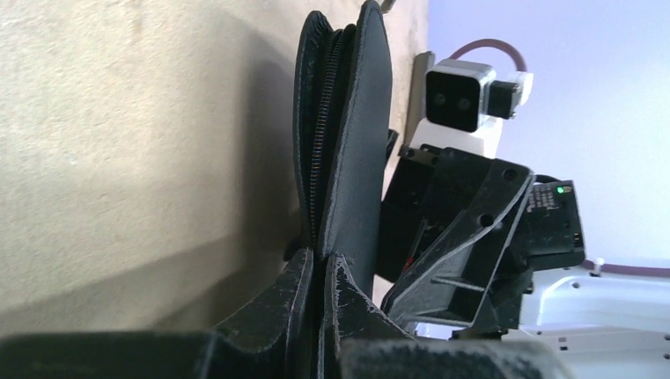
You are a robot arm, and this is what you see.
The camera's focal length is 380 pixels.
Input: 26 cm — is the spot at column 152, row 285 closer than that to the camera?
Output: yes
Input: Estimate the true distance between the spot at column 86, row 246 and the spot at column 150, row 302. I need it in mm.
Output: 35 mm
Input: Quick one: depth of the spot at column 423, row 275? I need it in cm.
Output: 18 cm
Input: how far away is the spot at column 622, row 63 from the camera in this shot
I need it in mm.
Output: 639 mm
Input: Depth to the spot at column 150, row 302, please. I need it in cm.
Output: 14 cm
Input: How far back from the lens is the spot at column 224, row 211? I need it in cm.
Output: 18 cm
